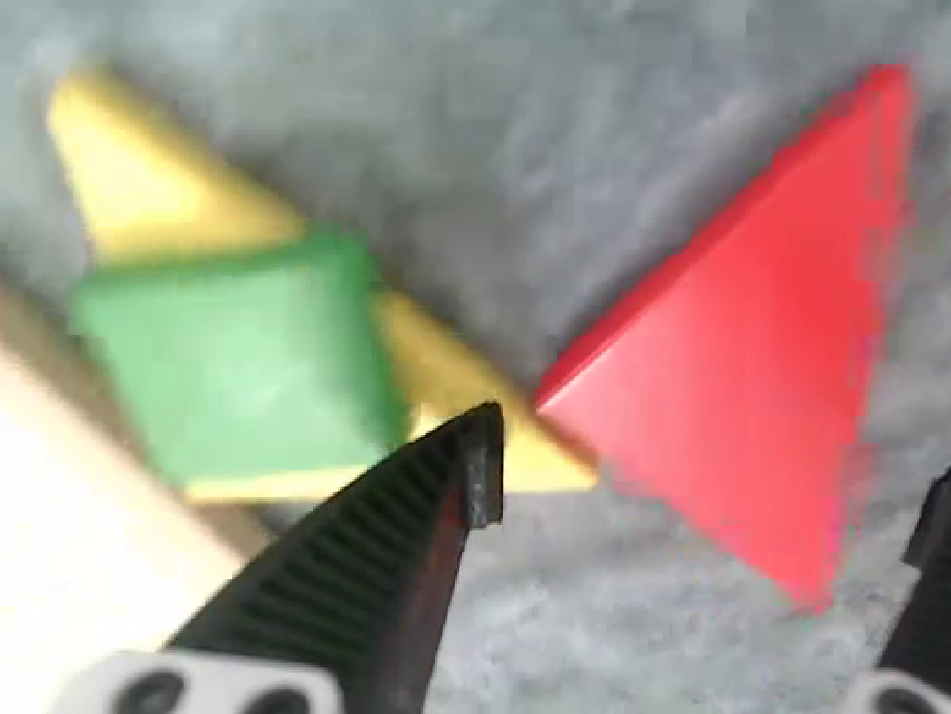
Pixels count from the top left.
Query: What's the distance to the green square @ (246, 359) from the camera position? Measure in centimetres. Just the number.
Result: 10.3
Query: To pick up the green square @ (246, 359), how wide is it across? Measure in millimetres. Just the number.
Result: 37
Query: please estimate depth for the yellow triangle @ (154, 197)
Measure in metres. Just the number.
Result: 0.098
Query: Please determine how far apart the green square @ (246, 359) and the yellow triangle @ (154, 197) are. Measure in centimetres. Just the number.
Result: 2.4
